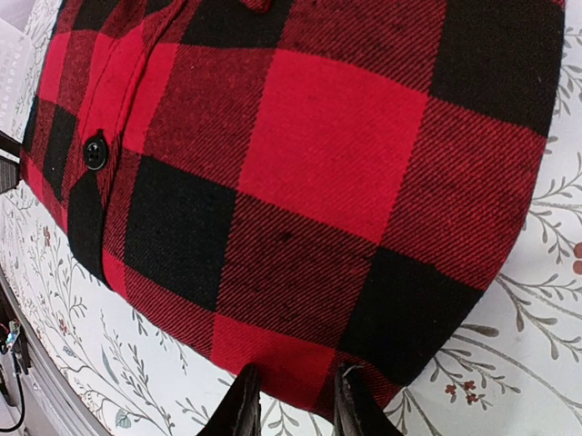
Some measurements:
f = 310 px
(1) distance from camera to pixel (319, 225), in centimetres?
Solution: Approx. 7.1 centimetres
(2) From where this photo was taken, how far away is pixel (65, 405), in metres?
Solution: Approx. 0.223 metres
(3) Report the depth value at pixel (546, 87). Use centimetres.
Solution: Approx. 4.9 centimetres
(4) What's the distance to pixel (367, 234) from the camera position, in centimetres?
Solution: Approx. 6.8 centimetres
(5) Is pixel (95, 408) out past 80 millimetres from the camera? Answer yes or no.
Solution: Yes
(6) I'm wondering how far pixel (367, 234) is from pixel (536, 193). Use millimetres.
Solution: Approx. 54 millimetres
